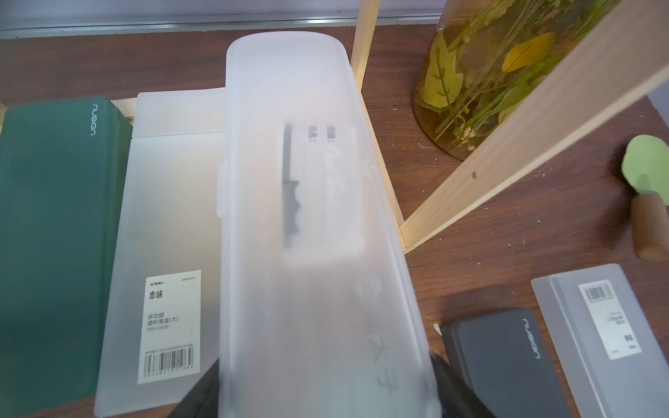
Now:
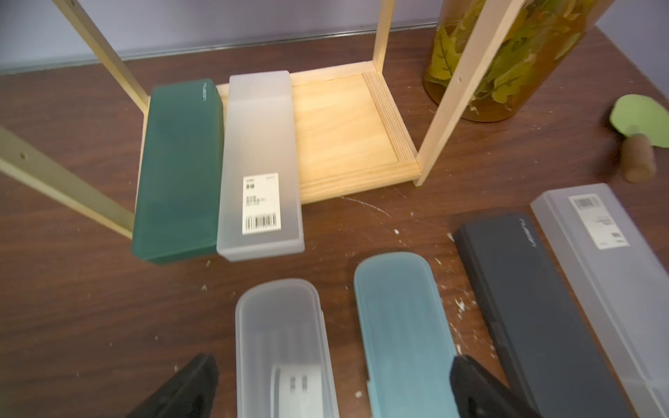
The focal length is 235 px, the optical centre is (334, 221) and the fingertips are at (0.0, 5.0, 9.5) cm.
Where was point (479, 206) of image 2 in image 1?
[473, 284]
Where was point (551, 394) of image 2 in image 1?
out of view
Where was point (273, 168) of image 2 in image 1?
[194, 261]
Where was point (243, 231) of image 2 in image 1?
[139, 378]
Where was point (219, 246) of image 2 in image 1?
[98, 406]
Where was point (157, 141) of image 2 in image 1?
[8, 208]
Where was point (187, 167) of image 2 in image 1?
[55, 259]
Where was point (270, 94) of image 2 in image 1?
[199, 128]
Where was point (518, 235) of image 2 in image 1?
[521, 342]
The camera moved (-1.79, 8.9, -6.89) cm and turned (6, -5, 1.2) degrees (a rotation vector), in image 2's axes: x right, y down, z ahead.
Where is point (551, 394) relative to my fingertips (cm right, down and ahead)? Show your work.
In image 1: out of view, so can't triangulate
Depth by eye ≈ 17.8 cm
Right of the camera ≈ 16.6 cm
Down from the camera ≈ 12.3 cm
From the fingertips = (right, down, depth) - fingertips = (16.6, 12.3, 17.8) - (0.0, 5.0, 9.5) = (16.6, 7.3, 8.3) cm
Between the fingers? no
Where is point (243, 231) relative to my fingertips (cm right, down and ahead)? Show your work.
In image 1: (139, 378)
Lens distortion: small
Without the rotation = (139, 378) rotated by (-6, 5, -1.2) degrees = (162, 408)
Parallax in y = 408 - 231 = 177 px
Pixels from centre = 408 - 221 = 187 px
Depth = (focal length · move down - pixels from centre · move ahead) / parallax = (235 · 8.9 - 187 · (-6.89)) / 177 = (2091.5 - (-1288.43)) / 177 = 3379.93 / 177 = 19.1 cm
Right of the camera = (x - centre x) · depth / focal length = (243 - 334) · 19.1 / 235 = -7.4 cm
Down from the camera = (y - centre y) · depth / focal length = (231 - 221) · 19.1 / 235 = 0.8 cm
From the fingertips = (right, down, depth) - fingertips = (-7.4, 0.8, 19.1) - (0.0, 5.0, 9.5) = (-7.4, -4.2, 9.6) cm
Between the fingers? no
